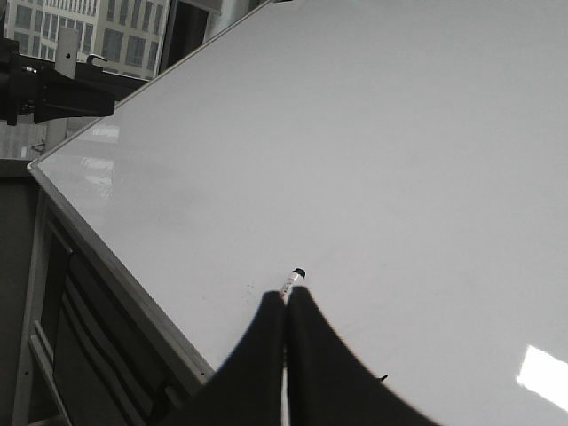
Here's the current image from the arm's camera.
Need depth of the point at (11, 70) from the camera. (in inches) Just the number.
13.2

Estimate how far the point at (327, 129) lies from the point at (484, 193) in the physical scene. (in inches) Just the number.
10.2

Work out whether the point at (414, 238) or the point at (89, 152) is the more distant one.
point at (89, 152)

